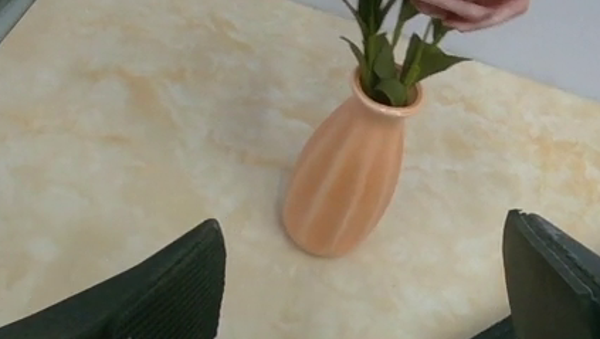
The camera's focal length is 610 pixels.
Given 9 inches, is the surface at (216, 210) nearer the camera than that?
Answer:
No.
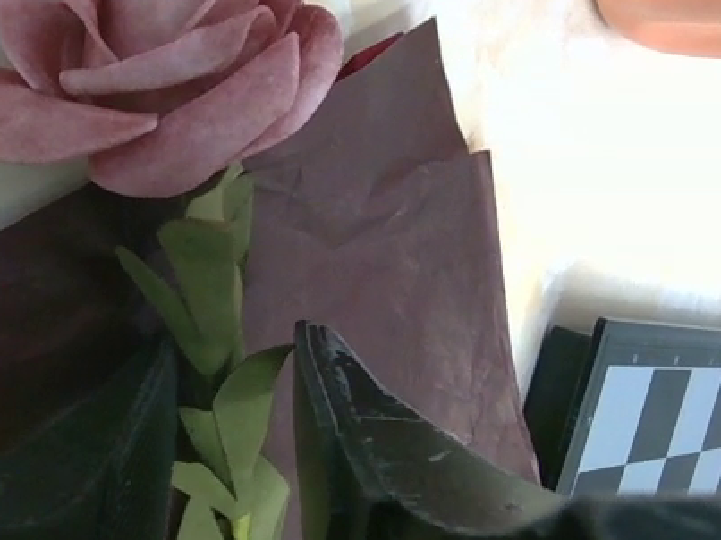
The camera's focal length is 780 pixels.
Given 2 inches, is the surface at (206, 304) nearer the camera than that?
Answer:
No.
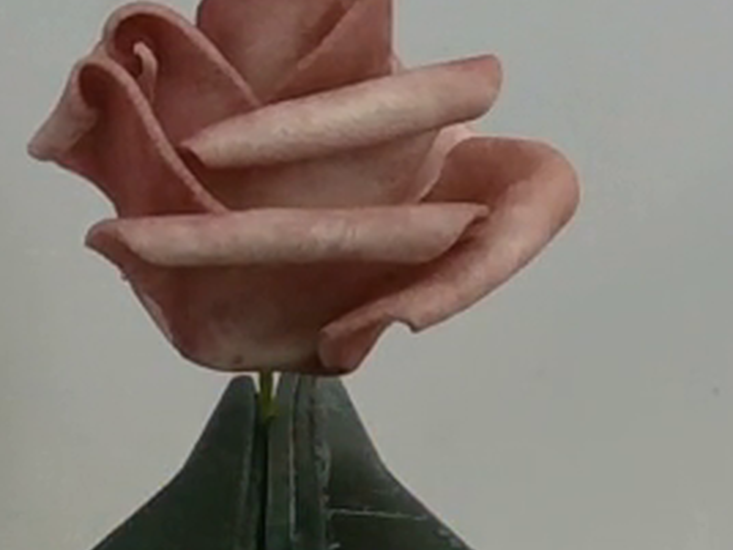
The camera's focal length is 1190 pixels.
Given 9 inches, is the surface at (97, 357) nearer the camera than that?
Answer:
No.
